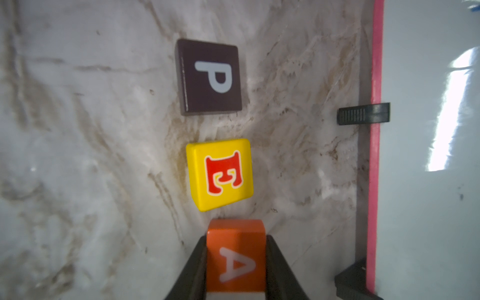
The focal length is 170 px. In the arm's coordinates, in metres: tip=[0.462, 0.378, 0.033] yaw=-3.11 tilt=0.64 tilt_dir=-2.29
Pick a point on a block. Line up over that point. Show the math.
Block: at (236, 262)
Going straight down, the gripper lands at: (237, 245)
Error right in the image: about -0.005 m
Error up in the image: about -0.002 m
Image right, in the arm's axes = (cos(yaw), sin(yaw)) = (cos(-3.11), sin(-3.11)) = (-1.000, -0.032)
Image up, in the arm's axes = (-sin(yaw), cos(yaw)) = (0.032, -1.000)
Move = error right * image right + error up * image up = -0.005 * (-1.000, -0.032) + (-0.002) * (0.032, -1.000) = (0.005, 0.002) m
Goal = tip + move = (0.462, 0.378) + (0.005, 0.002) = (0.467, 0.380) m
Distance to move = sqrt(0.005^2 + 0.002^2) = 0.005 m
Lined up before the move (within 0.02 m)? 0.005 < 0.02, so yes
